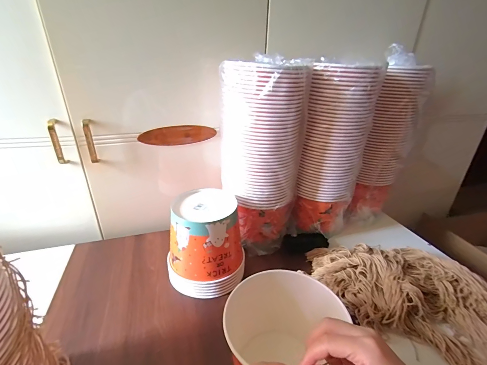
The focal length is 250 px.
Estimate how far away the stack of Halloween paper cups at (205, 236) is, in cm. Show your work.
Edge pixels: (205, 188), (205, 298)
Real size ≈ 23.4 cm
Size in pixels = 298 - 188 = 110 px
Distance = focal length * real size / size in pixels = 250 * 23.4 / 110 = 53.2 cm
